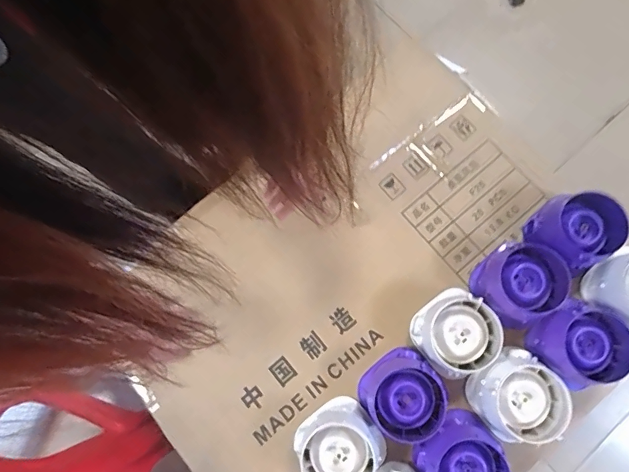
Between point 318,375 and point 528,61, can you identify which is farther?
point 528,61

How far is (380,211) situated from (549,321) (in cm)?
35.8

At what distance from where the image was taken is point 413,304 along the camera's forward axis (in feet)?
2.547

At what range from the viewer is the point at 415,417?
0.690 m

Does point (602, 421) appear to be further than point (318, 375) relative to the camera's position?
Yes

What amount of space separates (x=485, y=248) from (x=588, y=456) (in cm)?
60.0

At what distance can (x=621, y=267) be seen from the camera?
0.703 meters

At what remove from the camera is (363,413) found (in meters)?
0.742

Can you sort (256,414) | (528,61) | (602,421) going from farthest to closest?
(528,61)
(602,421)
(256,414)

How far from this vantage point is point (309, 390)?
0.770 meters

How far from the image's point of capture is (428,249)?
2.623 ft

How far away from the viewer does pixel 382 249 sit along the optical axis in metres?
0.811

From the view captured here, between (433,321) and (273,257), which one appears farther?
(273,257)

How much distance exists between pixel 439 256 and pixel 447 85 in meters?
0.364

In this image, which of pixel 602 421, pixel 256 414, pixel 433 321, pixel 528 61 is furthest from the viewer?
pixel 528 61

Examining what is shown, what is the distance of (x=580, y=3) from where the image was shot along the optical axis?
129.6 centimetres

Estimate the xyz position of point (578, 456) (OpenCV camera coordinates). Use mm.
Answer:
(614, 513, 949)

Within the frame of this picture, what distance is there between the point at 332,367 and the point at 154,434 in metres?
0.474

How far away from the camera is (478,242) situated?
0.793 meters

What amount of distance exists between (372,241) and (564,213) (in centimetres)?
34.7

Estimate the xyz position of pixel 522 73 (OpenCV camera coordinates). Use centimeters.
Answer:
(55.5, -43.5, 109.9)

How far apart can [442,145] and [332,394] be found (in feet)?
1.729

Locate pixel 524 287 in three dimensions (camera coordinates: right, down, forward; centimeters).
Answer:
(36.7, 8.9, 71.8)
